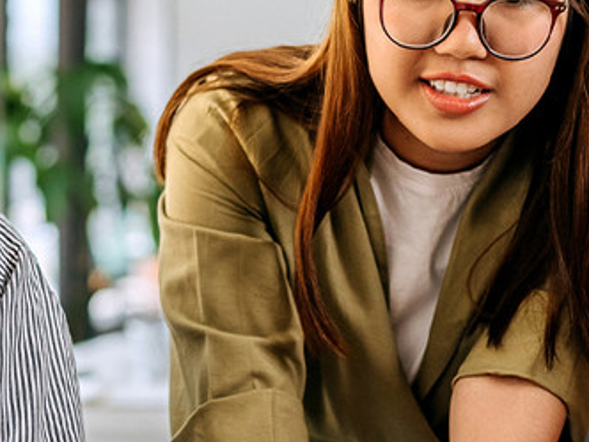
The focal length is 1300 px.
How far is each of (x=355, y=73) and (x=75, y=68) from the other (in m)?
2.97

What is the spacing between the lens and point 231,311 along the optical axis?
1371 mm

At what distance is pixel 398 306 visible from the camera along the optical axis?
1462 millimetres

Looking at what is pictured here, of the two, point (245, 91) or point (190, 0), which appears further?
point (190, 0)

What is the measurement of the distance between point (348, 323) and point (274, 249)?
118 millimetres

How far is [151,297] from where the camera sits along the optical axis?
3807mm

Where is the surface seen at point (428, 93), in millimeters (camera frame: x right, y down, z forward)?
(134, -127, 1299)

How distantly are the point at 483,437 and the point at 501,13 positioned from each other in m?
0.43

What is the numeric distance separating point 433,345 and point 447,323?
0.10 ft

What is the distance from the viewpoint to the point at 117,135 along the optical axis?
13.6 ft

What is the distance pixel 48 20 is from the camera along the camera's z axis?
15.8 feet

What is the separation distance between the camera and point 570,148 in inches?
52.9

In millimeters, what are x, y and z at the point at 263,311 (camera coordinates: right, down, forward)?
(-33, 96, 1379)

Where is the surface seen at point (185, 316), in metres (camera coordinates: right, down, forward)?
(-0.12, 0.10, 1.38)

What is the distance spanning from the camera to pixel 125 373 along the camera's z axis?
339cm

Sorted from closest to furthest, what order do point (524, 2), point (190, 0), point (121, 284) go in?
point (524, 2), point (190, 0), point (121, 284)

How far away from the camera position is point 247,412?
132cm

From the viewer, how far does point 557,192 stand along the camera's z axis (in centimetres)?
135

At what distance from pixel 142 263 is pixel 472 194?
2874mm

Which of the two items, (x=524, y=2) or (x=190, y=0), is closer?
(x=524, y=2)

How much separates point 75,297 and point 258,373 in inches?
135

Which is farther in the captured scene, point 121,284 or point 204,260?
point 121,284

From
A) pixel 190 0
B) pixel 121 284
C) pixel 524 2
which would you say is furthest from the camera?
pixel 121 284
